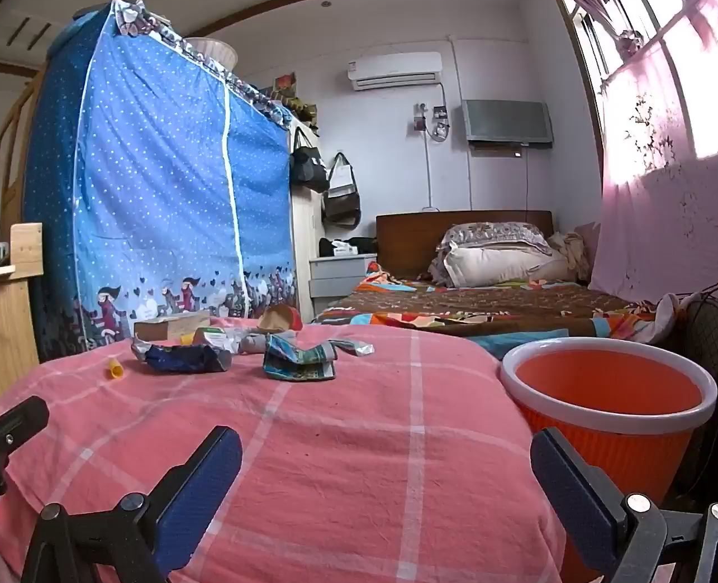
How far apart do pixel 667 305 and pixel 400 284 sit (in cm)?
172.0

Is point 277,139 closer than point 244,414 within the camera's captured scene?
No

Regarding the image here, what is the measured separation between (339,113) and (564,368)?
2954 mm

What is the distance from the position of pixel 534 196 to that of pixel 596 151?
908mm

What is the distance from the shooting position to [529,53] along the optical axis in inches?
90.22

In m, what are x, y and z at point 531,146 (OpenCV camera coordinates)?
(1.396, -1.252, 2.435)

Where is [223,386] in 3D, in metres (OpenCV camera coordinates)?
(-0.115, 0.078, 0.267)

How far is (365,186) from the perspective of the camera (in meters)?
2.804

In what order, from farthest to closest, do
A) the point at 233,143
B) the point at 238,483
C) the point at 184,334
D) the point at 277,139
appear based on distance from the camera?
1. the point at 277,139
2. the point at 233,143
3. the point at 184,334
4. the point at 238,483

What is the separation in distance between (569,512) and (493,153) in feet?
9.625

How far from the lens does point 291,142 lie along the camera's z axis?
82.92 inches

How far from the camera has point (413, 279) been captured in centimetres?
249.5

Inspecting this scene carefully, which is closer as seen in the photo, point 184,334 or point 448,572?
point 448,572

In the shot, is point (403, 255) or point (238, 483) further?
point (403, 255)

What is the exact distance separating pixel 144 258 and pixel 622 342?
1.196m

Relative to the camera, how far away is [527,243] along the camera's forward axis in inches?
79.58

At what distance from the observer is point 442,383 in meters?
0.274

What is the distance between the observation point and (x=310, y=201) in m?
2.539

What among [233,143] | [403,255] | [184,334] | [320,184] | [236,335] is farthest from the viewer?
[403,255]

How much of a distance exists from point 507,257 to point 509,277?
139mm

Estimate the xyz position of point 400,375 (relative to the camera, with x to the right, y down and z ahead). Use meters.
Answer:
(0.036, 0.072, 0.290)

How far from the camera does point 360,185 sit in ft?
9.221

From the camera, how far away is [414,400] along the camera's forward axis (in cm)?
24.9
